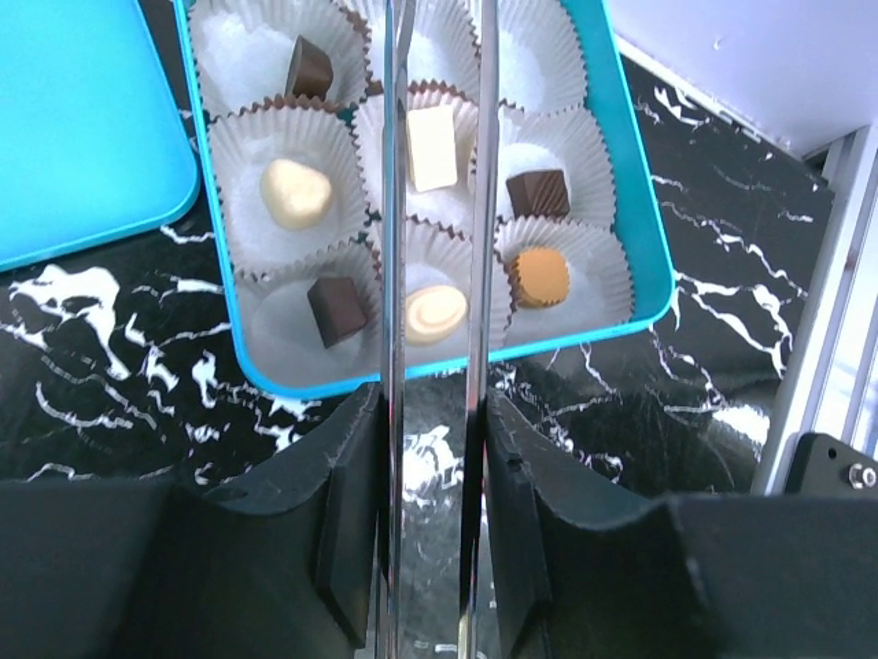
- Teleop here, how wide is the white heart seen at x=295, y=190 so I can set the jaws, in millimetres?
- roughly 31 mm
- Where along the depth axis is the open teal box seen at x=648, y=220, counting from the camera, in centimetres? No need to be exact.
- The depth is 24 cm.
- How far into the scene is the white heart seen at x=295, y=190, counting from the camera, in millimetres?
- The camera is 236 mm from the white heart seen at x=295, y=190.
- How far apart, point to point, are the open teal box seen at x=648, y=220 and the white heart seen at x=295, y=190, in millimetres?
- I get 159 mm.
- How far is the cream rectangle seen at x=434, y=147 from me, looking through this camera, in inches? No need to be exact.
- 10 in from the camera.
